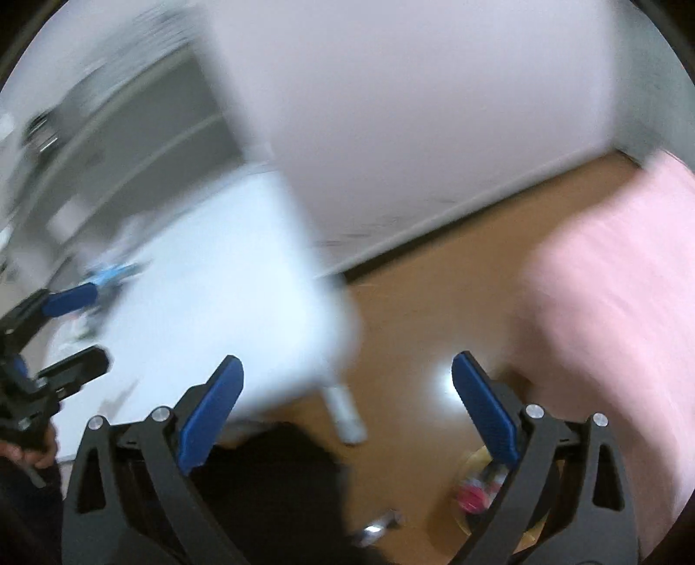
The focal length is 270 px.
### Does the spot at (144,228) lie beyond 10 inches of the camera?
yes

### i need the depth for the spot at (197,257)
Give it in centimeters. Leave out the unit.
30.8

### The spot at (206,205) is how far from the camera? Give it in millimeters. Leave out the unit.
407

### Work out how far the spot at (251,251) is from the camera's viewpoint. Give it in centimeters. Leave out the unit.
27.7

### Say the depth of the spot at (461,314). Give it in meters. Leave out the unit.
0.855

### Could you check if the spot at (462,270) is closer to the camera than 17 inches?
no

